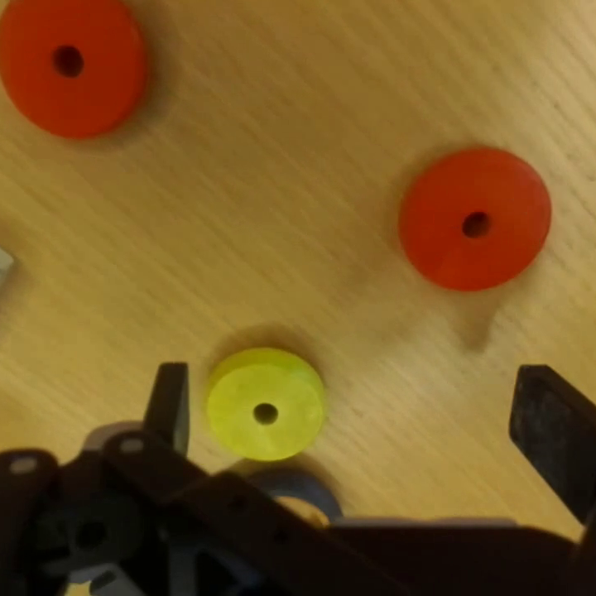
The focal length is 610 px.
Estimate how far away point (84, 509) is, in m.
0.110
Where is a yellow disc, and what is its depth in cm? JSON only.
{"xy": [266, 386], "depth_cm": 18.0}
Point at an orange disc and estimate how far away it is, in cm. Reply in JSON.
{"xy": [72, 55], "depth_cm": 14.9}
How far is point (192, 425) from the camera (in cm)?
19.9
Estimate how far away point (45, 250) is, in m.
0.177
